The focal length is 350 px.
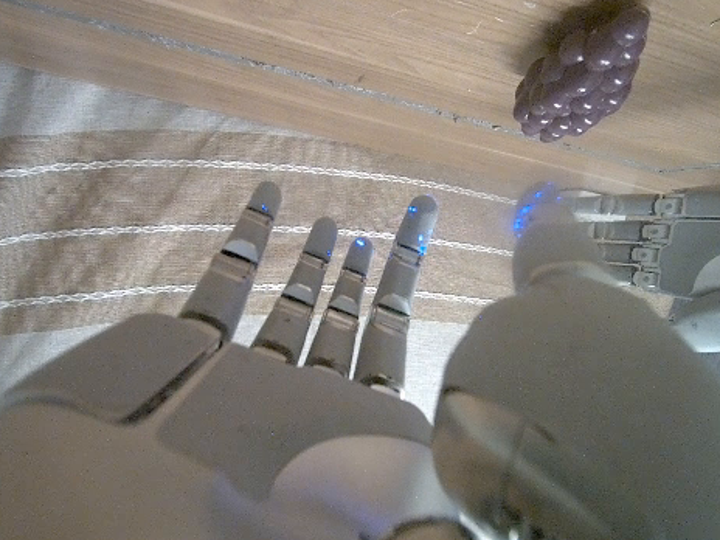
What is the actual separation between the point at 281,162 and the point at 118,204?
0.29m

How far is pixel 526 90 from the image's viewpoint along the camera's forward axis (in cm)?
28.1

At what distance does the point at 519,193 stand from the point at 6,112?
93.8 centimetres

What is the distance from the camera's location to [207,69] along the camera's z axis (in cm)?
42.6

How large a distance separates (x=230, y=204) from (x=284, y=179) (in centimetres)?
10.9

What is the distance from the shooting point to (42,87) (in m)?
0.56

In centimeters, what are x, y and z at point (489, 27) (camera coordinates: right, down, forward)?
(9.5, -16.5, 26.4)

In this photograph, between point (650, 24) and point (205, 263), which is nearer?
point (650, 24)

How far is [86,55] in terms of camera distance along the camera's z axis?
1.455 ft

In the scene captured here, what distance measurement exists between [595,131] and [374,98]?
0.875ft

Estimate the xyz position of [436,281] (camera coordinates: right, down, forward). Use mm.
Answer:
(164, 24, 744)

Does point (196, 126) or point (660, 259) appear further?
point (196, 126)

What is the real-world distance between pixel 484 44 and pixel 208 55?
0.942 ft

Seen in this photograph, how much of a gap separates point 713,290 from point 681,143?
0.23 m

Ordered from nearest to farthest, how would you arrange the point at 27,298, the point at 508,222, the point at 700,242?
1. the point at 700,242
2. the point at 27,298
3. the point at 508,222

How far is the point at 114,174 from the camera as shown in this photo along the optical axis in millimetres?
602

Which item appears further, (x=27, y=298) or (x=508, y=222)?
(x=508, y=222)

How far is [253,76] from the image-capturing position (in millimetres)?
428

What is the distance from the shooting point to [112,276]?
2.027ft

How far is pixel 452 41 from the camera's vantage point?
0.29m

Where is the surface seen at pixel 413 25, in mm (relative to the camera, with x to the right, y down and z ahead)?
(41, -174, 277)

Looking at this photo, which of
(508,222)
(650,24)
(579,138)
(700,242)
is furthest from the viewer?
(508,222)

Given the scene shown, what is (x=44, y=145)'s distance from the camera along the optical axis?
0.57 metres
